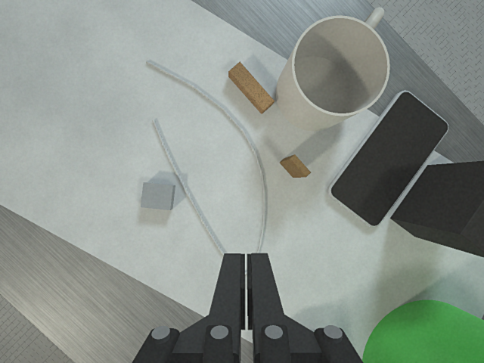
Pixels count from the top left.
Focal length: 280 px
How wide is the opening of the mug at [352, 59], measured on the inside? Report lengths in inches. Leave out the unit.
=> 3
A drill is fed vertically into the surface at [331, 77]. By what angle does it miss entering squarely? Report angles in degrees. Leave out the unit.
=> 0
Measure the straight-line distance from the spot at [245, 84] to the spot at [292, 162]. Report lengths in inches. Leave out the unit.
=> 4
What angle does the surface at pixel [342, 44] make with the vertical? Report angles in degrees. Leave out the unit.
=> 0
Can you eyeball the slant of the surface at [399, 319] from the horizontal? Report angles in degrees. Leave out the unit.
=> 87
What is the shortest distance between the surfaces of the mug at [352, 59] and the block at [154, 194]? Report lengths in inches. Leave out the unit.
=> 5
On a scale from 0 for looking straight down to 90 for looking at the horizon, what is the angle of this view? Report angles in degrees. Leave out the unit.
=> 3
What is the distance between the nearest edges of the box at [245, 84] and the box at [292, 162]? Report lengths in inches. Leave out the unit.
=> 2
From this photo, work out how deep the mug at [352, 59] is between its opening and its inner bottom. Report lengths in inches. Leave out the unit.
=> 3
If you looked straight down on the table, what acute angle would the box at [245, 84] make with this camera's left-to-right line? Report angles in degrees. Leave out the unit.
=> 48
